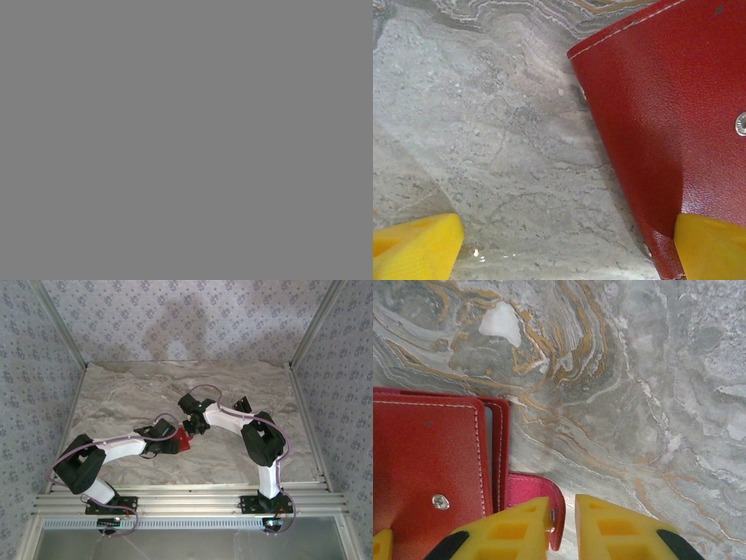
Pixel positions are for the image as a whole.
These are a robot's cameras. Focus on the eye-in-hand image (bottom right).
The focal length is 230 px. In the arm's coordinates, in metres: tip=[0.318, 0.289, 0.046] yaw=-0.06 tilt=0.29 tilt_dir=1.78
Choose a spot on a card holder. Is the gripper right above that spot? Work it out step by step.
Card holder: at (425, 455)
Spot straight below the gripper: (566, 476)
Error right in the image ≈ -0.062 m
Error up in the image ≈ 0.019 m
Image right, in the arm's axes = (cos(yaw), sin(yaw)) = (cos(-0.06), sin(-0.06)) = (0.998, -0.060)
Image up, in the arm's axes = (-sin(yaw), cos(yaw)) = (0.060, 0.998)
Move = error right × image right + error up × image up = -0.062 × (0.998, -0.060) + 0.019 × (0.060, 0.998) = (-0.061, 0.023) m
Target = tip + move = (0.318, 0.289) + (-0.061, 0.023) = (0.257, 0.312) m
Distance to move = √((-0.061)² + 0.023²) = 0.065 m
Lined up (within 0.02 m)? 0.065 ≥ 0.02, so no
